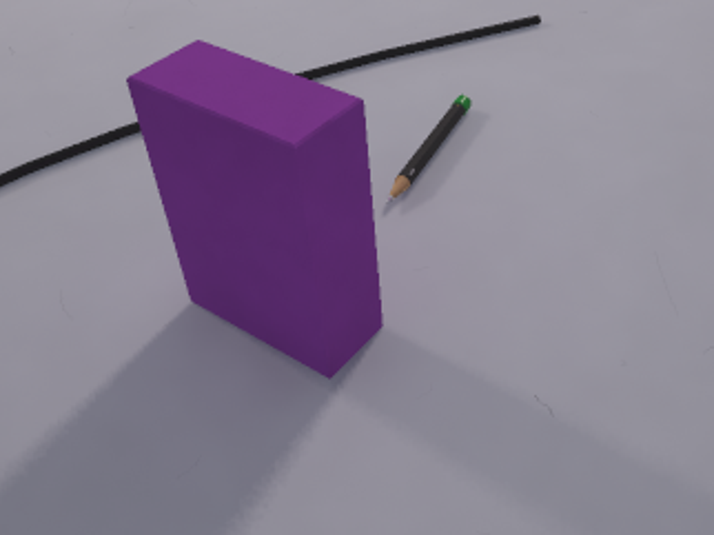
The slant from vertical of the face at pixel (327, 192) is 0°.
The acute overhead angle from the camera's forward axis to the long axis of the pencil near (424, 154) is 31°.
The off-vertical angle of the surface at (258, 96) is 90°.
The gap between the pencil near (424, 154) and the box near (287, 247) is 5.6 centimeters.
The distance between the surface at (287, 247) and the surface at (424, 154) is 13.3 centimeters.
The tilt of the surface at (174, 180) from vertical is 0°.
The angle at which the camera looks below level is 42°.
